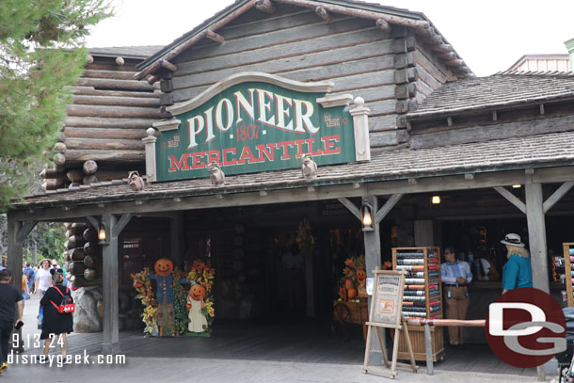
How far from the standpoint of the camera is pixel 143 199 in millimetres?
10414

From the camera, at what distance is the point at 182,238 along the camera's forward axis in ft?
48.3

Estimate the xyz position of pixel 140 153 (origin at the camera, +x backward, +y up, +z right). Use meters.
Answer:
(-14.67, 0.94, -3.65)

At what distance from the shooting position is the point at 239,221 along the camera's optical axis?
14.5 meters

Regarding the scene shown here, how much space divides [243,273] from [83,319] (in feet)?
13.3

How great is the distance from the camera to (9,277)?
965cm

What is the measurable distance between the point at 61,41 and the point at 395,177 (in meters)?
5.67

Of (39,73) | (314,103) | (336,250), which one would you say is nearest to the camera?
(39,73)

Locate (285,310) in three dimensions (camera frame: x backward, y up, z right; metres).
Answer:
(-15.94, -3.21, -0.04)

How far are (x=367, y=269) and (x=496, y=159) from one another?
8.32 feet

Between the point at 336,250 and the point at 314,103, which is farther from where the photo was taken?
the point at 336,250

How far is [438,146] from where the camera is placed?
11.0 m

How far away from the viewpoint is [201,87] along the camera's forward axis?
43.4 feet

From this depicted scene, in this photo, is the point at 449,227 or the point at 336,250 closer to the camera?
the point at 449,227

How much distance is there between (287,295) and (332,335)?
4.28 meters

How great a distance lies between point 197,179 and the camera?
1191 centimetres

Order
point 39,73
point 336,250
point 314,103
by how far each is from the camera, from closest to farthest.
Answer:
1. point 39,73
2. point 314,103
3. point 336,250

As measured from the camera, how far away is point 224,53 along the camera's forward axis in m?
13.1

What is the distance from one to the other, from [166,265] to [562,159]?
8.32 m

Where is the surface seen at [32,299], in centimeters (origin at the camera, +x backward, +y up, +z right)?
(-2567, -473, -1112)

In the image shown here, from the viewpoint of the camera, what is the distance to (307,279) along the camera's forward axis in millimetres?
14680

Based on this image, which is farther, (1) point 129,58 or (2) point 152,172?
(1) point 129,58

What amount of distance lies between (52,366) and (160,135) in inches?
196
